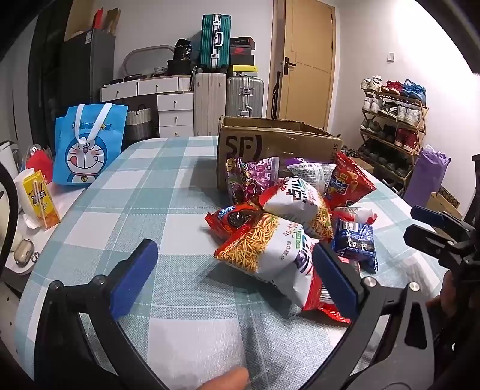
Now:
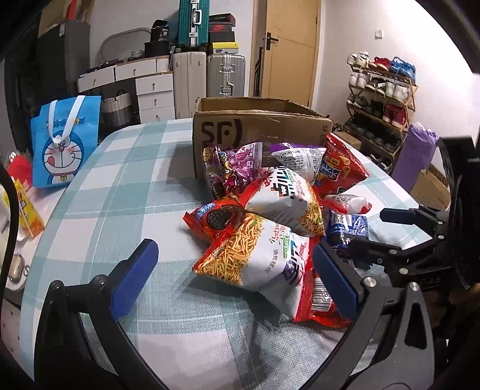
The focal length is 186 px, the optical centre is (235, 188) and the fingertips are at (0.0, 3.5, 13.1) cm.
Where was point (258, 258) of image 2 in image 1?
[274, 248]
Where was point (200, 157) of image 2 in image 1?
[223, 167]
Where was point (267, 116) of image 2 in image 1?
[285, 134]
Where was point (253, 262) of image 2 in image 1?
[269, 250]
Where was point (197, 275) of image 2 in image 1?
[217, 264]
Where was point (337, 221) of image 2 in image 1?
[344, 227]
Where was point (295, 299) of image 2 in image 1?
[305, 288]
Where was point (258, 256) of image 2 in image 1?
[274, 246]
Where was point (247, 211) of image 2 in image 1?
[264, 212]
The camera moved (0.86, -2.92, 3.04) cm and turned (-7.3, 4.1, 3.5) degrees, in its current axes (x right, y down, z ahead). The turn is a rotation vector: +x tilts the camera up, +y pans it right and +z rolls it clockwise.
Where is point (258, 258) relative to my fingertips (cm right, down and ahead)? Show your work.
Match in image 1: (274, 248)
Lens distortion: small
Corrected for the turn = (274, 248) rotated by (7.3, -4.1, -3.5) degrees = (262, 220)
Shift in y = 220 - 258 = -38 px
Pixels from centre = 220 - 188 = 32 px
Depth = (focal length * move down - pixels from centre * move ahead) / shift = (186 * (-2.92) - 32 * 3.04) / (-38) = (-543.12 - 97.28) / (-38) = -640.4 / (-38) = 16.9 cm
Right of the camera ≈ 2.3 cm
Down from the camera ≈ 6.7 cm
From the fingertips = (right, down, depth) - fingertips = (2.3, 6.7, 16.9) - (0.0, 3.5, 13.1) = (2.3, 3.2, 3.8) cm
Between the fingers? no
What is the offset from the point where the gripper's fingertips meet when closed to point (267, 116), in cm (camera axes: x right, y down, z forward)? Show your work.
Match in image 1: (285, 134)
Lens distortion: small
Corrected for the turn = (285, 134) rotated by (7.3, -4.1, -3.5) degrees = (269, 106)
Shift in y = 106 - 116 = -10 px
Pixels from centre = 106 - 188 = -82 px
Depth = (focal length * move down - pixels from centre * move ahead) / shift = (186 * (-2.92) - (-82) * 3.04) / (-10) = (-543.12 - (-249.28)) / (-10) = -293.84 / (-10) = 29.4 cm
Right of the camera ≈ 5.5 cm
Down from the camera ≈ -12.2 cm
From the fingertips = (right, down, depth) - fingertips = (5.5, -12.2, 29.4) - (0.0, 3.5, 13.1) = (5.5, -15.7, 16.3) cm
Between the fingers? no
